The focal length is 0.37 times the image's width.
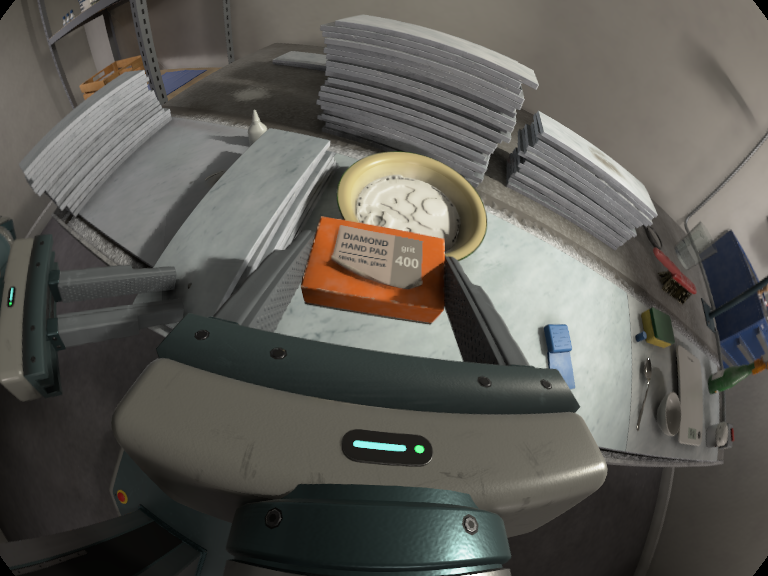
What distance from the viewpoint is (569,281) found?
0.393 m

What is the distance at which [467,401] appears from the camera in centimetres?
6.8

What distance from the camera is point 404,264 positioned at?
19.2 cm

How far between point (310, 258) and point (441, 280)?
9.0 centimetres

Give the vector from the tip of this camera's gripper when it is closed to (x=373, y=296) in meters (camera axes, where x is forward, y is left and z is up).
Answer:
(-0.029, 0.002, -0.028)

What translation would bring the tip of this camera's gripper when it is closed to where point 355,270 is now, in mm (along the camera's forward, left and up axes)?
(-28, 14, -11)

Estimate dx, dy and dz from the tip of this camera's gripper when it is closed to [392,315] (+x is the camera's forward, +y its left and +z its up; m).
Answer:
(-0.010, -0.010, -0.042)

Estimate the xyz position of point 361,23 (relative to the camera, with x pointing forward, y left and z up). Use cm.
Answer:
(27.8, 3.2, 37.9)

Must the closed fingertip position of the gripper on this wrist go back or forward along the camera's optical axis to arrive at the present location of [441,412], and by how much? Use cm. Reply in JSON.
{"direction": "back", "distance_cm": 14.1}

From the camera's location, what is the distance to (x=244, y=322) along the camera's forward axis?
94 mm

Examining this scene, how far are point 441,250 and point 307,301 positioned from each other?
10.3cm

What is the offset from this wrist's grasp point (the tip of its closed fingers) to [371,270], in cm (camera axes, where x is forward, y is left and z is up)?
(-2.1, 0.4, -1.1)

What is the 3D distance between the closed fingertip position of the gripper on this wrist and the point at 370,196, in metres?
0.177

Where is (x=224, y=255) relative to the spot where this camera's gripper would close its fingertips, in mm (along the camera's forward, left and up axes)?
(42, 154, 10)

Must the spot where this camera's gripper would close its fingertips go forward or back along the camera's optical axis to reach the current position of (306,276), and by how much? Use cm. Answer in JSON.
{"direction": "back", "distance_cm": 3.1}

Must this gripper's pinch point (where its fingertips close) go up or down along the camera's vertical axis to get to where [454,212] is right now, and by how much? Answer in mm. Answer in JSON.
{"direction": "up", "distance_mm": 81}

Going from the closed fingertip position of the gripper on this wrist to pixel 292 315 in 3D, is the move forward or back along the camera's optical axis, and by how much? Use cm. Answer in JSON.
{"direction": "forward", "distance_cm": 8.9}

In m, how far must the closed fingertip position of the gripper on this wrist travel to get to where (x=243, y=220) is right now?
0.166

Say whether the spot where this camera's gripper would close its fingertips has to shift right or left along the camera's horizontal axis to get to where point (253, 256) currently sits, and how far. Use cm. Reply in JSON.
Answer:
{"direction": "left", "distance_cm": 12.8}

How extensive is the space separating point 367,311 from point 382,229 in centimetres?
6.0
